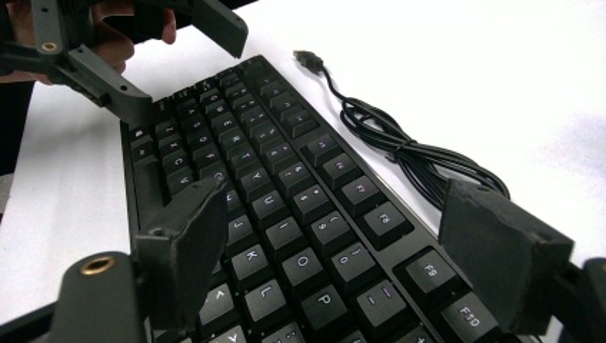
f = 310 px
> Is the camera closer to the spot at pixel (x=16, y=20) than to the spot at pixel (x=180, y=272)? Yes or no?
no
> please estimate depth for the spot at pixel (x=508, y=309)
The depth is 2.6 inches.
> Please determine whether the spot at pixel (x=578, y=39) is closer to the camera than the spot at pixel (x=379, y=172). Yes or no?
no
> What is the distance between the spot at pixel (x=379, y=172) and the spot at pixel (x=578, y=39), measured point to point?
7.6 inches
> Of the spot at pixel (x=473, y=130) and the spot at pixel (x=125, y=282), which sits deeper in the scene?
The spot at pixel (x=473, y=130) is the farther one.
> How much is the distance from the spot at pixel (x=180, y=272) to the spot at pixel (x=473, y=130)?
7.4 inches or so.
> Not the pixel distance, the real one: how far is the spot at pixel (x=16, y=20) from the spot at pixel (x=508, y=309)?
roughly 9.7 inches
